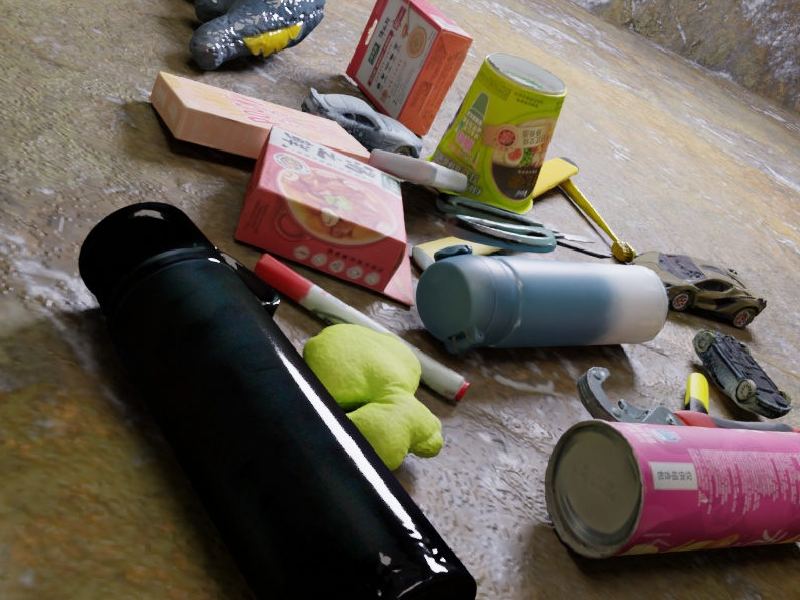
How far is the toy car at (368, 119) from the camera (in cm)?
83.8
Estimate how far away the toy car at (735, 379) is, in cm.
75.9
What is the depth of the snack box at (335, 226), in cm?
64.0
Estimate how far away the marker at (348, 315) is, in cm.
54.9
